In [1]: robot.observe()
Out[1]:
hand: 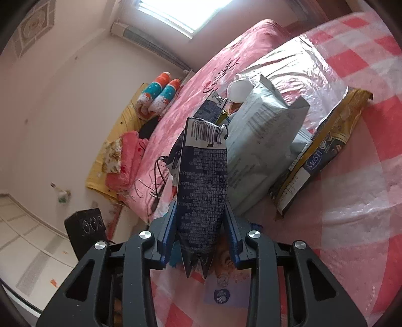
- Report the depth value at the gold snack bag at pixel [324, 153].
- 10.2 centimetres.
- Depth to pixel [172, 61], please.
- 242.2 centimetres.
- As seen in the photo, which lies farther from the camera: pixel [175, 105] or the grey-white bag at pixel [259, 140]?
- Pixel [175, 105].
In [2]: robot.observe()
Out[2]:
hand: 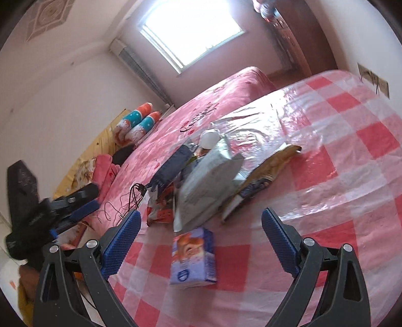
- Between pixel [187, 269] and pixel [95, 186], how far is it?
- 13.9 centimetres.
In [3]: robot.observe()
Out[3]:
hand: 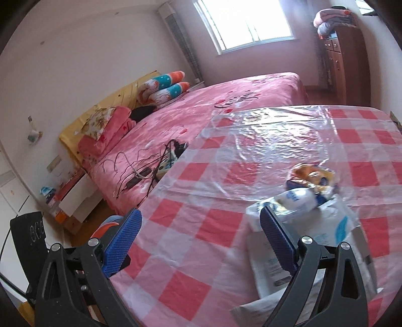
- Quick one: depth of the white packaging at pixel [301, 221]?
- 13.8 centimetres.
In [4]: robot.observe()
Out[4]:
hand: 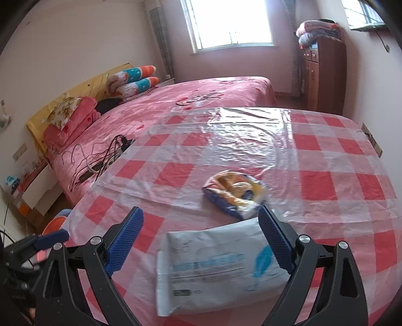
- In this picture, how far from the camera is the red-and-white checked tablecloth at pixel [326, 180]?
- 17.2 centimetres.
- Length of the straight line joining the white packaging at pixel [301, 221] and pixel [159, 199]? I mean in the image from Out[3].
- 26.4 centimetres.
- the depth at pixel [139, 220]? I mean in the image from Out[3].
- 10.7 centimetres.
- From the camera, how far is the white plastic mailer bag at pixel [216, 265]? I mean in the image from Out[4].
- 11.4 centimetres.
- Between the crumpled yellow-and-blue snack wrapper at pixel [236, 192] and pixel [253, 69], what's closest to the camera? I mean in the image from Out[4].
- The crumpled yellow-and-blue snack wrapper at pixel [236, 192].
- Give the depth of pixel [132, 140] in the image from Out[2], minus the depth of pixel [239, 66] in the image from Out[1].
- 133.5 centimetres.
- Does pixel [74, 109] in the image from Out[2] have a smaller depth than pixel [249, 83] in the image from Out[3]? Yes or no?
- No.
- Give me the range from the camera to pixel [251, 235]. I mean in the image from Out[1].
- 7.9 centimetres.
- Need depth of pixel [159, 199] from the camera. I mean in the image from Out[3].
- 31.2 centimetres.
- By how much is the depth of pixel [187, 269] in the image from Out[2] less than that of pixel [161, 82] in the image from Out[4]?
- 227.1 centimetres.
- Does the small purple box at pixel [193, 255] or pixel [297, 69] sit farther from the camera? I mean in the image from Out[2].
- Pixel [297, 69].
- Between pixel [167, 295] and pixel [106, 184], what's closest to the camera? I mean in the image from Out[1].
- Pixel [167, 295].
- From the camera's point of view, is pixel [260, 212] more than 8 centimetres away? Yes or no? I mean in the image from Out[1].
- Yes.
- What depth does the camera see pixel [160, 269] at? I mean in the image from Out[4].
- 12.8 centimetres.
